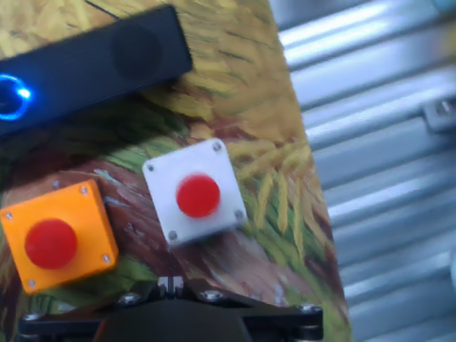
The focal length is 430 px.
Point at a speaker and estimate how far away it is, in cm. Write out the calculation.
Location: (128, 56)
Edge pixels: (10, 59), (33, 125)
Apparent span = sqrt((33 - 10)^2 + (125 - 59)^2) = 70 px
Physical span: about 5.5 cm
Depth = focal length * physical span / apparent span = 430 * 5.5 / 70 = 33.8 cm
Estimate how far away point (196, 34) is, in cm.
40.4
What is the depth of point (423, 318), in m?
0.431
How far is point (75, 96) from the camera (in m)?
0.347
